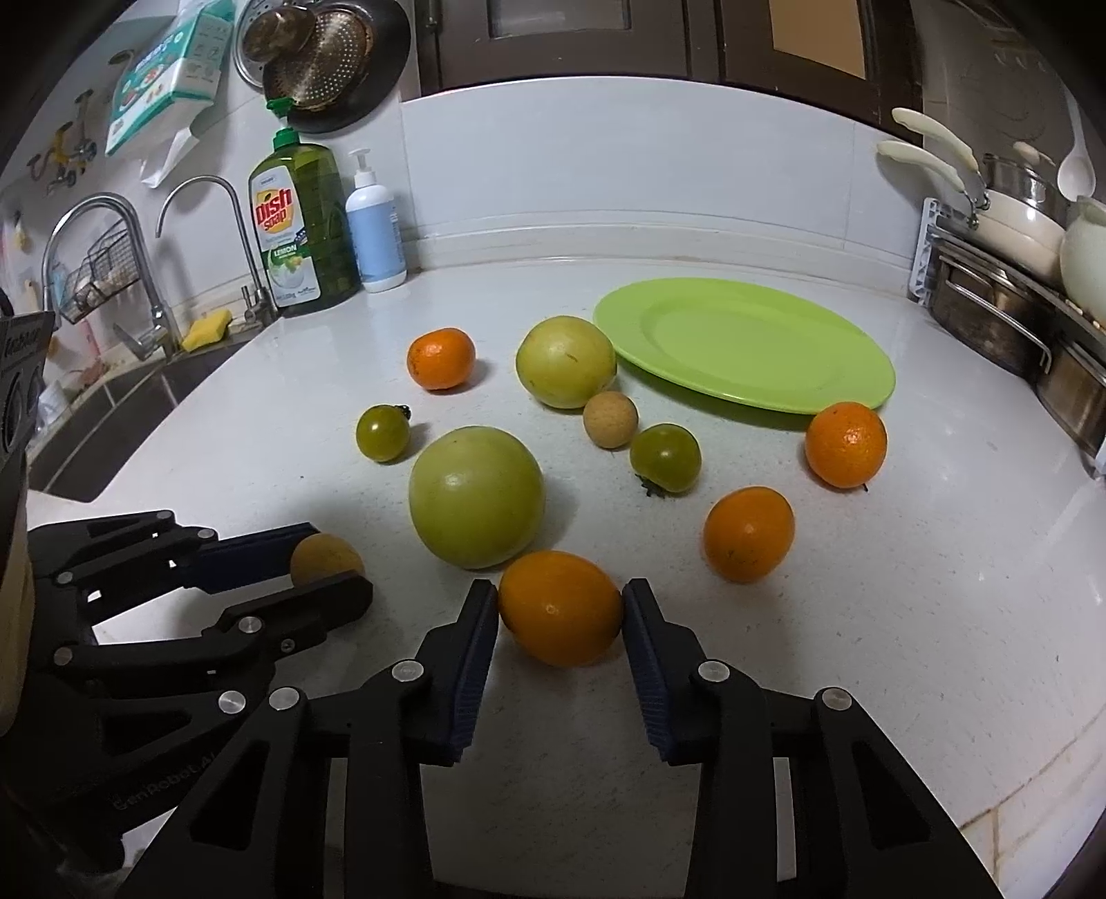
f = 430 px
Someone wants to drag the green plate at (x=739, y=341) to the orange at (x=558, y=604). Do they drag it right or left in the picture? left
Is the orange at (x=558, y=604) too wide to fit in the gripper, which opens to 0.085 meters? Nope.
What depth direction, closer to the camera or farther from it, takes the orange at (x=558, y=604) to the green plate at (x=739, y=341)? farther
Considering only the image's vertical axis, to reach the orange at (x=558, y=604), which way does the green plate at (x=739, y=341) need to move? down
